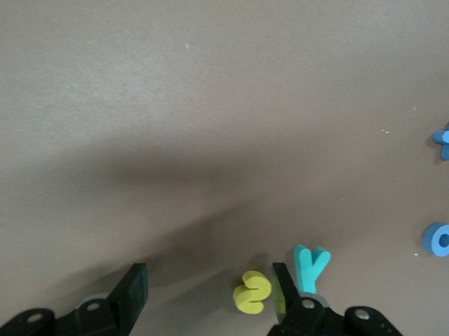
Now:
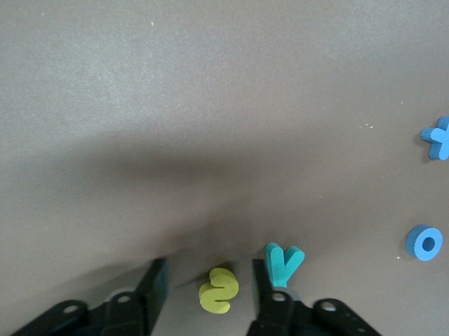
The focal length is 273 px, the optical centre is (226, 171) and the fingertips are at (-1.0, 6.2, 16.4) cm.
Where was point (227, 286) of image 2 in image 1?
[261, 287]
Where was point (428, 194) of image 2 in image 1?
[441, 193]
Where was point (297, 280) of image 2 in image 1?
[324, 280]
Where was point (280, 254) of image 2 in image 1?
[308, 255]
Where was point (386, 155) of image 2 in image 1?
[400, 158]
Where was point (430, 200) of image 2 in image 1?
[444, 198]
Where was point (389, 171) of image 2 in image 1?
[404, 173]
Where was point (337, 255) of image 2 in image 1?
[359, 253]
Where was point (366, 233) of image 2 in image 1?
[385, 232]
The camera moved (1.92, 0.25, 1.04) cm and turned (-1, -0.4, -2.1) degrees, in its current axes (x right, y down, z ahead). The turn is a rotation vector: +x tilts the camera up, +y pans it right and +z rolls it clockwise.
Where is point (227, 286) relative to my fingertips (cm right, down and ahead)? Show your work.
Match in image 1: (261, 287)
Lens distortion: small
With the camera's turn undone = (261, 287) rotated by (1, 0.4, 2.1) degrees = (259, 283)
Disparity in x = 259 − 227 = 32 px
Pixels from centre = 259 − 226 = 33 px
Depth = (focal length × move right − pixels from centre × move ahead) ÷ disparity = (273 × 1.92 − 33 × 1.04) ÷ 32 = (524.16 − 34.32) ÷ 32 = 489.84 ÷ 32 = 15.3 cm
Right of the camera = (x − centre x) × depth ÷ focal length = (227 − 226) × 15.3 ÷ 273 = 0.1 cm
Down from the camera = (y − centre y) × depth ÷ focal length = (286 − 171) × 15.3 ÷ 273 = 6.4 cm
Offset = (right, down, depth) − fingertips = (0.1, 6.4, 15.3) − (-1.0, 6.2, 16.4) = (1.1, 0.2, -1.1) cm
Would the fingertips close on that exact spot? yes
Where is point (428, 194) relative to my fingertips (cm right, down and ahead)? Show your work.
Match in image 1: (441, 193)
Lens distortion: small
With the camera's turn undone = (441, 193) rotated by (1, 0.4, 2.1) degrees = (443, 196)
Disparity in x = 443 − 428 = 15 px
Pixels from centre = 443 − 226 = 217 px
Depth = (focal length × move right − pixels from centre × move ahead) ÷ disparity = (273 × 1.92 − 217 × 1.04) ÷ 15 = (524.16 − 225.68) ÷ 15 = 298.48 ÷ 15 = 19.9 cm
Right of the camera ≈ 14.9 cm
Down from the camera ≈ 1.7 cm
Offset = (right, down, depth) − fingertips = (14.9, 1.7, 19.9) − (-1.0, 6.2, 16.4) = (15.9, -4.5, 3.5) cm
Would the fingertips close on that exact spot? no
